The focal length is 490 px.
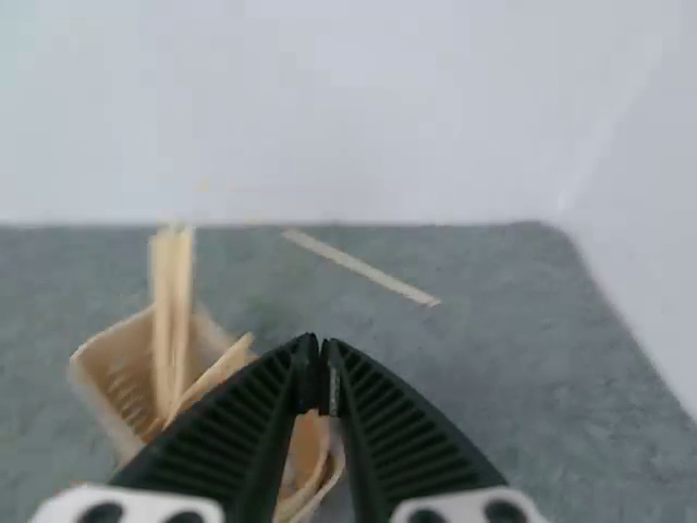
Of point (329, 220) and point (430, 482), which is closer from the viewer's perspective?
point (430, 482)

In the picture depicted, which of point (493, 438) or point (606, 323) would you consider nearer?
point (493, 438)

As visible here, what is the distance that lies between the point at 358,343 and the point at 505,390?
15.3 centimetres

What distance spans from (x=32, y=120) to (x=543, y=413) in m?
0.546

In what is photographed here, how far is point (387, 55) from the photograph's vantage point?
1.551 feet

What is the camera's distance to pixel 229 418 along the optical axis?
9.4 cm

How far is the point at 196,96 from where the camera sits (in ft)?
1.506

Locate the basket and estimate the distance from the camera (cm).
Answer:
[109, 381], 28.9 cm

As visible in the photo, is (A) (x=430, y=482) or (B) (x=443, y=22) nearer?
(A) (x=430, y=482)

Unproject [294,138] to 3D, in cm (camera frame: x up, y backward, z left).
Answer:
(12.9, -51.5, 6.8)

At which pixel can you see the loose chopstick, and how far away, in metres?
(359, 267), 0.573 metres

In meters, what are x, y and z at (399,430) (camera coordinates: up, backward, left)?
(-0.032, -0.095, -0.008)

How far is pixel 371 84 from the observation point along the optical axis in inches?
19.33

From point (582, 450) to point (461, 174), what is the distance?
1.079 feet

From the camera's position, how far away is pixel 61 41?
1.307 feet

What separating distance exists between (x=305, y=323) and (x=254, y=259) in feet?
0.341

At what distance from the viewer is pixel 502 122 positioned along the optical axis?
56.4cm

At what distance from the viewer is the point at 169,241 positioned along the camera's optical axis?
0.276 m

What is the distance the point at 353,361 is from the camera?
120mm
